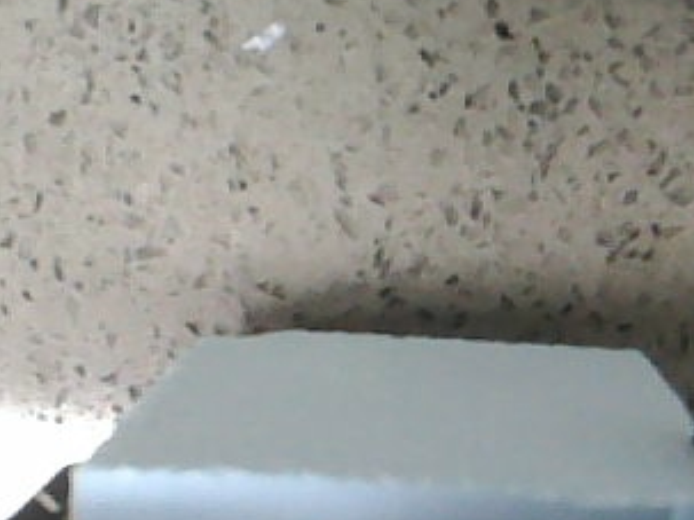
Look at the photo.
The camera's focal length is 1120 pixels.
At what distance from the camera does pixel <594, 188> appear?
15.9 centimeters
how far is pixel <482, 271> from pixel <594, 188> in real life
2.0 centimeters
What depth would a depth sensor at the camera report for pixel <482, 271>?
16.1 centimeters
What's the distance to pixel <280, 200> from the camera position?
16.3 centimeters
